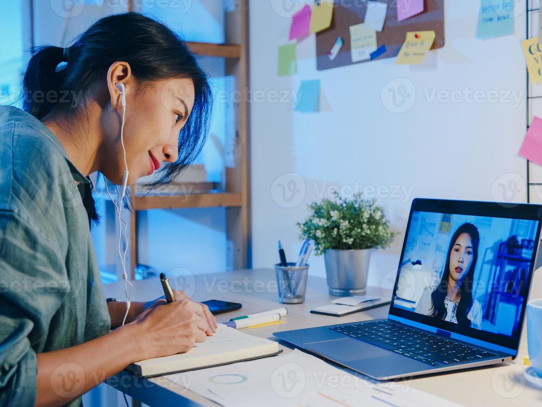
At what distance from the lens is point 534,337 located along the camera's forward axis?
75 cm

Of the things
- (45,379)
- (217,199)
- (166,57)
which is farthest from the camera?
(217,199)

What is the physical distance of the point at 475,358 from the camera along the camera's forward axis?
2.70ft

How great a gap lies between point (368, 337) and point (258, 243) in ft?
2.99

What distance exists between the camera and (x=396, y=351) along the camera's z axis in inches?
34.3

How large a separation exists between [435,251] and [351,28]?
71 cm

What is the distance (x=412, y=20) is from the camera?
4.48 feet

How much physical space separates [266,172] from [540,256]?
2.80ft

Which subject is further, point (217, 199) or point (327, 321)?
point (217, 199)

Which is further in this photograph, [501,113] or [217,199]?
[217,199]

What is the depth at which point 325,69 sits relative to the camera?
160 centimetres

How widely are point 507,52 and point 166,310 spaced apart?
822mm

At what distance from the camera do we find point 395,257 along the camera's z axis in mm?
1427

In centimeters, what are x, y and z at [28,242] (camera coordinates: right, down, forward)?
(-27, 4, 67)

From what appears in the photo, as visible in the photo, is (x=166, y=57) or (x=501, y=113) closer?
(x=166, y=57)

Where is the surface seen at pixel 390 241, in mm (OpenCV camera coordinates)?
(274, 87, 1374)

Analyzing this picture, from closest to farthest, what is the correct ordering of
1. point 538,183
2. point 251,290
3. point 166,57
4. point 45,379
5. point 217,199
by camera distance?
point 45,379
point 166,57
point 538,183
point 251,290
point 217,199

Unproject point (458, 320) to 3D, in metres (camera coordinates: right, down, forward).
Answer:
(0.29, 0.18, 0.94)

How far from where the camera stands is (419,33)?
4.45 feet

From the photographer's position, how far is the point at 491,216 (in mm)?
953

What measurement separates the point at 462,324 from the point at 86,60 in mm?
707

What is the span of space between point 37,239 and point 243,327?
45 centimetres

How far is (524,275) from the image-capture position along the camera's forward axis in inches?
34.4
